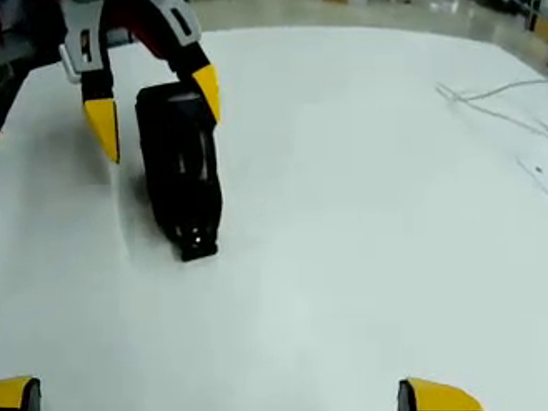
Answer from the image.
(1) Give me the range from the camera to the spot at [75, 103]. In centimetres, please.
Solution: 37.0
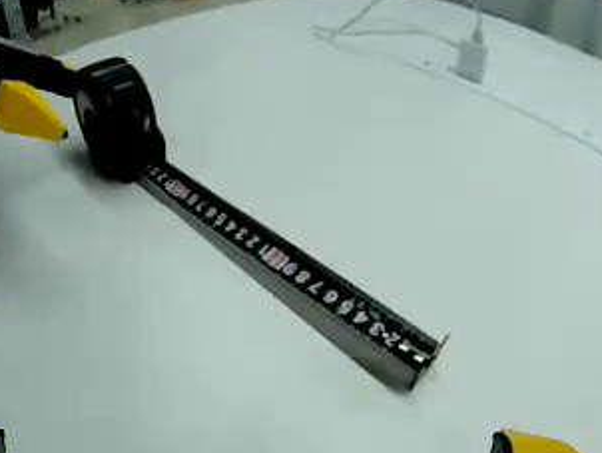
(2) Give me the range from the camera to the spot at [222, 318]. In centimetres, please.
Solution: 20.5
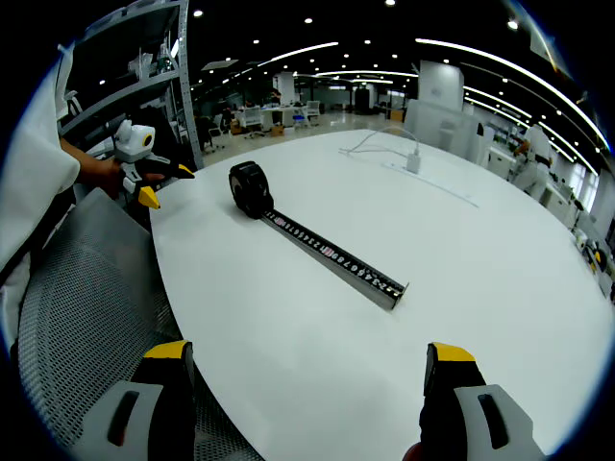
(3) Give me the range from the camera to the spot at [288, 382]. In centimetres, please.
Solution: 13.7
